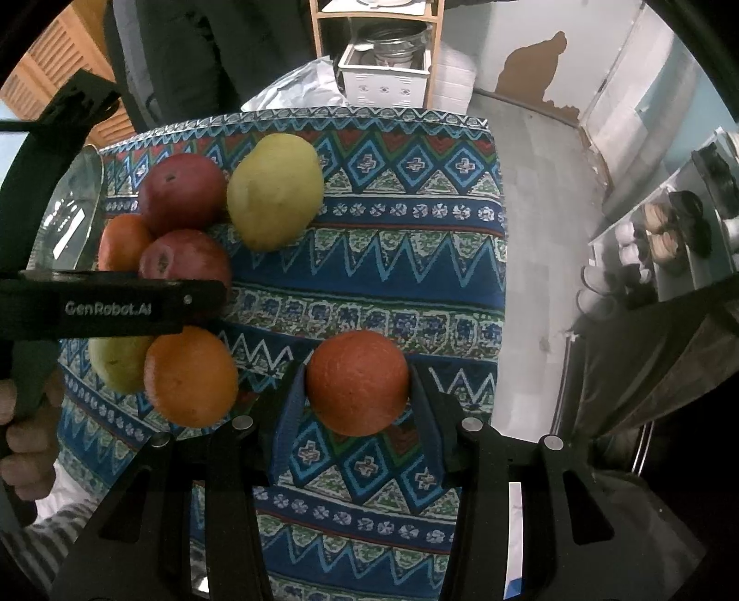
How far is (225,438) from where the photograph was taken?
0.066 metres

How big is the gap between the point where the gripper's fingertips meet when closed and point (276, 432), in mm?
61

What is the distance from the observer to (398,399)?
10.4 centimetres

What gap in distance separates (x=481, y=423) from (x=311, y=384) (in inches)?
2.58

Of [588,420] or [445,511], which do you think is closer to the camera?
[445,511]

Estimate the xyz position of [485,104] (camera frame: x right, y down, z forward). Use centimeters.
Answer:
(68.8, -105.0, 116.4)

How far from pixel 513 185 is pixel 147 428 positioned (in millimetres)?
1337

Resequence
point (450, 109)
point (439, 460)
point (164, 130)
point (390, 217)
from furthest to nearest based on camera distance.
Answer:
point (450, 109) → point (164, 130) → point (390, 217) → point (439, 460)

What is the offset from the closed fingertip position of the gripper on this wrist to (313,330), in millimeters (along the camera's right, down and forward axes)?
(-29, -16, 50)

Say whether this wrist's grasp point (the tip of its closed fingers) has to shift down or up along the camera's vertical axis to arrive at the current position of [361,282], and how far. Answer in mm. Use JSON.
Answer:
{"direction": "up", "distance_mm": 47}

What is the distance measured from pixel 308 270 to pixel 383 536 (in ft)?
0.608

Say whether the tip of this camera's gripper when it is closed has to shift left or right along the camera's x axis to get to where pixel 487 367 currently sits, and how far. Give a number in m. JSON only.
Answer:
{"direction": "right", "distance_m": 0.072}

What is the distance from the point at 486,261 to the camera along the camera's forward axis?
16.2 centimetres

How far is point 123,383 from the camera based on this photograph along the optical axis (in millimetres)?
139

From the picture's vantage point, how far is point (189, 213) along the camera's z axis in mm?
174

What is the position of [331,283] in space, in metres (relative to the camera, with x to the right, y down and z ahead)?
(-0.017, -0.010, 0.186)

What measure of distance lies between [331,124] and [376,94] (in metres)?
0.568

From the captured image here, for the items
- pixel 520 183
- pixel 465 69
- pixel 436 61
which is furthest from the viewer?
pixel 520 183

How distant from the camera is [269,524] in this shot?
143 mm

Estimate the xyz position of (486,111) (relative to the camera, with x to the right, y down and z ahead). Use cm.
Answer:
(67.2, -98.3, 114.7)

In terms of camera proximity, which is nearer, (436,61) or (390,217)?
(390,217)

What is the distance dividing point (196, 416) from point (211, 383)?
2.4cm

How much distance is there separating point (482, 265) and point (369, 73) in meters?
0.659

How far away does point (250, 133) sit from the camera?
0.212 meters

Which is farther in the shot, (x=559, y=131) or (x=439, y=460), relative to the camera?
(x=559, y=131)

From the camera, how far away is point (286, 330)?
0.183 meters

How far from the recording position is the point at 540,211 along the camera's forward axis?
0.988m
